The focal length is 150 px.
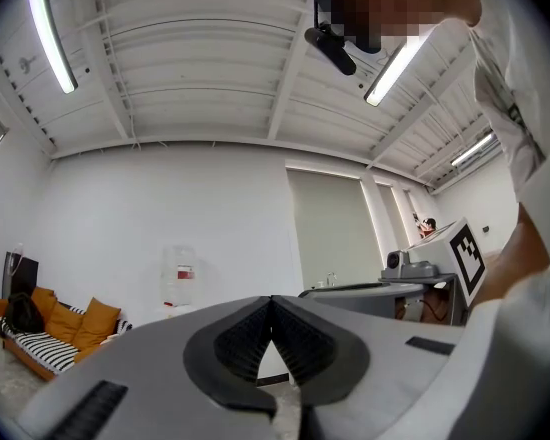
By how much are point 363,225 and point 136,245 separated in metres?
2.971

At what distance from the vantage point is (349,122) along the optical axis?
185.1cm

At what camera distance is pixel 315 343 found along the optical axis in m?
0.063

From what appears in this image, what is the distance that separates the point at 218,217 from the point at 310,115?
175.1cm

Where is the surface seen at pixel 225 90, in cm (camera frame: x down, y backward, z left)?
(-145.5, -132.9, 54.4)

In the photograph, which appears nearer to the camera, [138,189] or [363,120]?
[138,189]

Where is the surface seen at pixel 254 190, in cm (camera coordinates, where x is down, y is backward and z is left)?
(-35.0, -175.2, 24.2)

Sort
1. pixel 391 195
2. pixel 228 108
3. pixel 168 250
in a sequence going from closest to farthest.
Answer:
pixel 168 250 → pixel 228 108 → pixel 391 195

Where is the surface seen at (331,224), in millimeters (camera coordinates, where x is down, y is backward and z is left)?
(63, -2017, -779)

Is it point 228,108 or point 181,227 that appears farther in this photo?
point 228,108

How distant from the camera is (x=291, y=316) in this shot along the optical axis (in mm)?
85

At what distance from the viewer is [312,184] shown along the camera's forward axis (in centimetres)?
220.7

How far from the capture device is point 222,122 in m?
1.712

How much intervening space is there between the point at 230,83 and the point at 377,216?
2846 millimetres

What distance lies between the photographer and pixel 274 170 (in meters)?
1.951

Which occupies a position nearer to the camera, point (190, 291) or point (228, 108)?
point (190, 291)

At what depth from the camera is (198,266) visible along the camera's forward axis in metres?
1.290

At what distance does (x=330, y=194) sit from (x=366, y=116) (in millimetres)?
1289

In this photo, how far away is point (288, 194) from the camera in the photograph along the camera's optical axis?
6.099 ft

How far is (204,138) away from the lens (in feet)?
5.557

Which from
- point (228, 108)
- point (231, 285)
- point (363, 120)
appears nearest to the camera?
point (231, 285)

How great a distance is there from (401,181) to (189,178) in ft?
13.890

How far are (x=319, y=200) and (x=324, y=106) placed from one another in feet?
4.189
